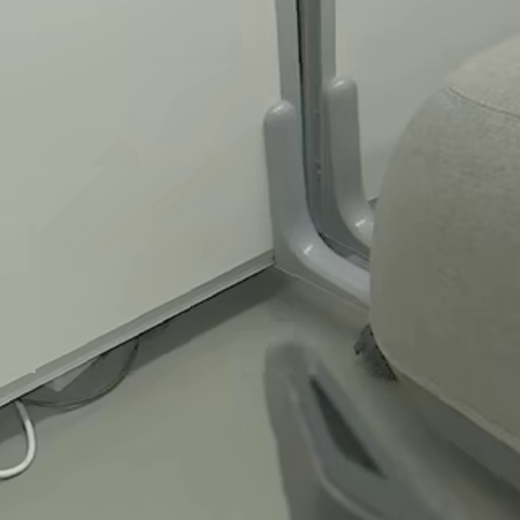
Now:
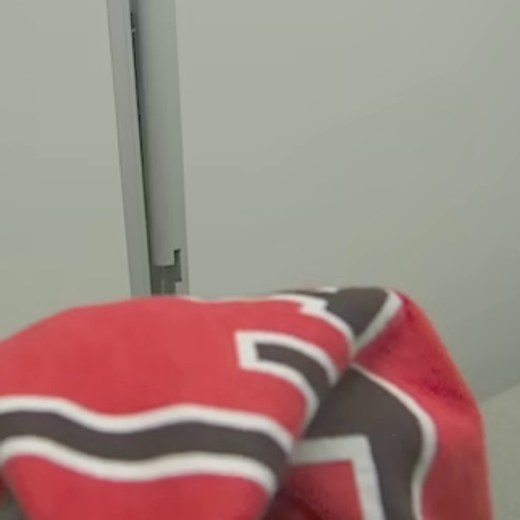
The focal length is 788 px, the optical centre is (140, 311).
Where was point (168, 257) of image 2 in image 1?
out of view
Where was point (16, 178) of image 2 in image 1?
out of view
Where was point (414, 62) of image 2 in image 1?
out of view
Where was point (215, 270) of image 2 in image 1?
out of view
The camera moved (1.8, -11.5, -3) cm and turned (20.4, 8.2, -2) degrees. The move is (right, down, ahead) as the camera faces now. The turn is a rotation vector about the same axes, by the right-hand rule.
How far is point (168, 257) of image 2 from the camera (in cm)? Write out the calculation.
In image 1: out of view, so can't triangulate
Depth by eye: about 81.2 cm
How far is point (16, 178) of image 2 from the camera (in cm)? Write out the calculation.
In image 1: out of view, so can't triangulate
Depth by eye: about 68.6 cm
